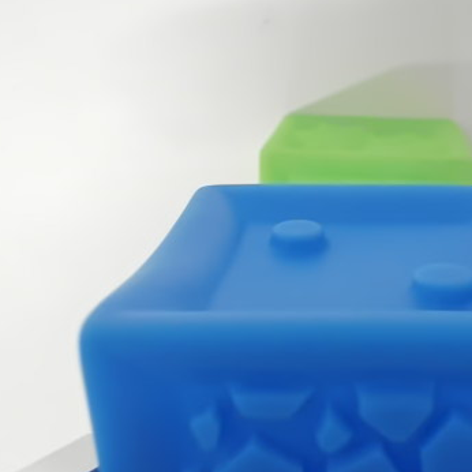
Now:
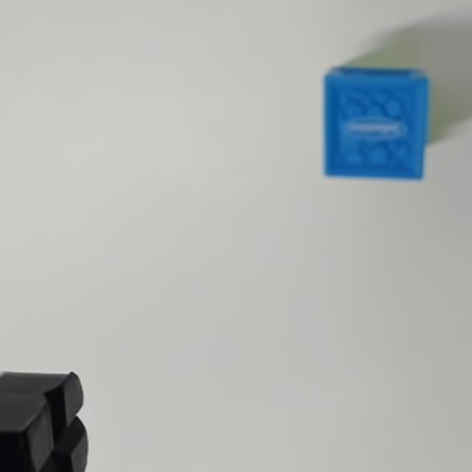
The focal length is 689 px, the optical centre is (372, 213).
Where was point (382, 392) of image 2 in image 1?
out of view
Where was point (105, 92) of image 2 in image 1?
out of view
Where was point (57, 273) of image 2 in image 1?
out of view
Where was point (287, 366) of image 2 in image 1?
out of view
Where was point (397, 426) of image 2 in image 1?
out of view
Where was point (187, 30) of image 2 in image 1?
out of view
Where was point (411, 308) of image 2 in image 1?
out of view
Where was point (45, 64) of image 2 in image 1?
out of view
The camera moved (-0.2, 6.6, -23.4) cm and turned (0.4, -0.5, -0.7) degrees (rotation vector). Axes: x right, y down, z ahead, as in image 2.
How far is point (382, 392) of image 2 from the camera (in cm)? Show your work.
Match in image 1: out of view, so can't triangulate
Depth ≈ 51.9 cm
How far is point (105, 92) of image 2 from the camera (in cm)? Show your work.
Match in image 1: out of view, so can't triangulate
Depth ≈ 45.9 cm
